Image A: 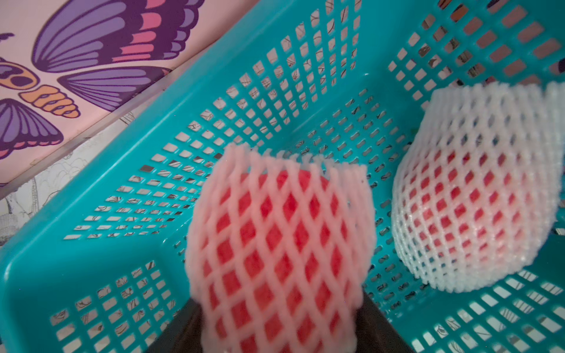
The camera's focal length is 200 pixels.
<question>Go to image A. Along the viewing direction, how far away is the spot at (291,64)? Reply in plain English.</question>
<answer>The spot at (291,64) is at a depth of 134 millimeters.</answer>
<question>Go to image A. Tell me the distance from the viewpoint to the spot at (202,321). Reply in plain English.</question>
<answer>The spot at (202,321) is at a depth of 65 millimeters.</answer>
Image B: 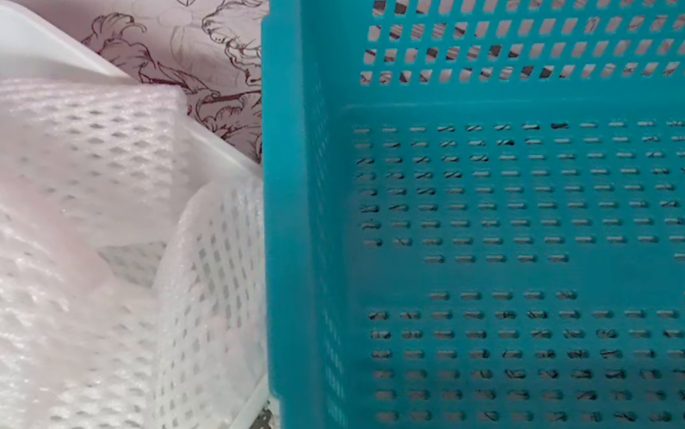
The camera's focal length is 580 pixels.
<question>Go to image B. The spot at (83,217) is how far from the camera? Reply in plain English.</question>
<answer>The spot at (83,217) has a depth from the camera of 214 millimeters.</answer>
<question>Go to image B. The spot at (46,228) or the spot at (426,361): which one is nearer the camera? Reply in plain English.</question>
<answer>Of the spot at (46,228) and the spot at (426,361), nearest the camera position is the spot at (46,228).</answer>
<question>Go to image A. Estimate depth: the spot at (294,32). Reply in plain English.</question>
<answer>The depth of the spot at (294,32) is 115 millimeters.</answer>
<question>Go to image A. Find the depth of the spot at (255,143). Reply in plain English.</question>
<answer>The distance between the lens and the spot at (255,143) is 183 millimeters.</answer>
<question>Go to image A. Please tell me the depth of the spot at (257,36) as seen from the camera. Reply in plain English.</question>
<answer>From where the picture was taken, the spot at (257,36) is about 104 millimeters away.</answer>
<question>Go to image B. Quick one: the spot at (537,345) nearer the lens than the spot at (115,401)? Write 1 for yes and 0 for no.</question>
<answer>0</answer>
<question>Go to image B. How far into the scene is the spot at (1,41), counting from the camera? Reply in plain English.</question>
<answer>The spot at (1,41) appears at a camera distance of 274 millimeters.</answer>
